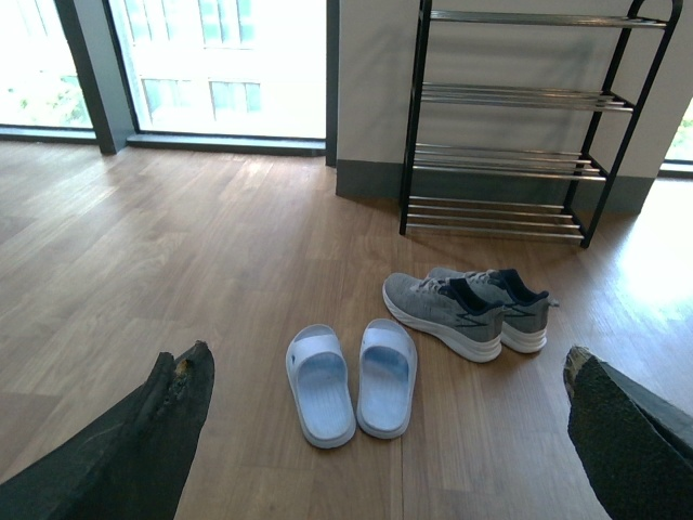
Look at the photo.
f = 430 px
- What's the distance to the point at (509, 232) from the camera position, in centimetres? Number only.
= 111.8
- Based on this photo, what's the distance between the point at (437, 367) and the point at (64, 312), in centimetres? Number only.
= 74.9
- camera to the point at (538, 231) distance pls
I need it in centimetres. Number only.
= 116.0
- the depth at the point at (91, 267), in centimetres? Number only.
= 101.9
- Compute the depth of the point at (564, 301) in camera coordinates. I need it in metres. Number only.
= 0.898
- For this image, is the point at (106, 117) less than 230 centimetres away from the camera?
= yes
